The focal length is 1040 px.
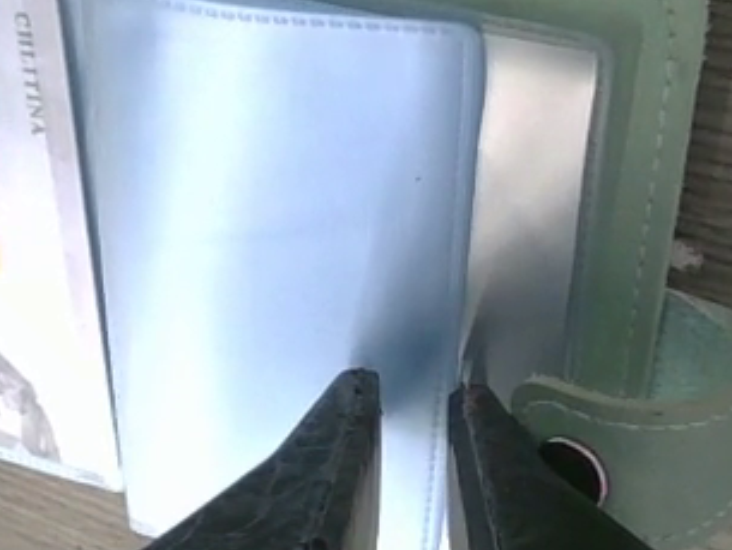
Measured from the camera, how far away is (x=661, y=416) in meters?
0.120

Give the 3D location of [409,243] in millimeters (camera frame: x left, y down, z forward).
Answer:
(-6, -4, 138)

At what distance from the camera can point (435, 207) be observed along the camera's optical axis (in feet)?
0.438

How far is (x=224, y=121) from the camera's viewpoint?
140mm

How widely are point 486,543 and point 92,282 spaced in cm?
9.3

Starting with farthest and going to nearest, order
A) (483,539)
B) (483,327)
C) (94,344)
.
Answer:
(94,344) > (483,327) > (483,539)

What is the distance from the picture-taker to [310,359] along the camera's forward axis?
152 millimetres

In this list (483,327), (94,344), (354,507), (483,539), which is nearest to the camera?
(483,539)

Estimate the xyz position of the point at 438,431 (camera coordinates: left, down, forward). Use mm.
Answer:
(-11, 22, 148)

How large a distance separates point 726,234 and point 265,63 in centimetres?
6.2

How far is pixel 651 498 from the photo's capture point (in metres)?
0.122

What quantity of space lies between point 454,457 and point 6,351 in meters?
0.087

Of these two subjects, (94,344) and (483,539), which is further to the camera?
(94,344)

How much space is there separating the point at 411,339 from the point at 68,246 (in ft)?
0.183

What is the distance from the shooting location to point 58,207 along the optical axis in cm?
15.9

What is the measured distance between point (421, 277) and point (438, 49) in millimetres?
31

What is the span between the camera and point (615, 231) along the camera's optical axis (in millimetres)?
126

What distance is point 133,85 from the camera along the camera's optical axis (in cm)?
14.4

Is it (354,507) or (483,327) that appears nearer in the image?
(354,507)

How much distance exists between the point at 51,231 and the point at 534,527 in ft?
0.325

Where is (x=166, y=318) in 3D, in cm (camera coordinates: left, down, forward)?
(3.0, 0.7, 15.9)

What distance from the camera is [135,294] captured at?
16.0 centimetres

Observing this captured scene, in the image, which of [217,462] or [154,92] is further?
[217,462]
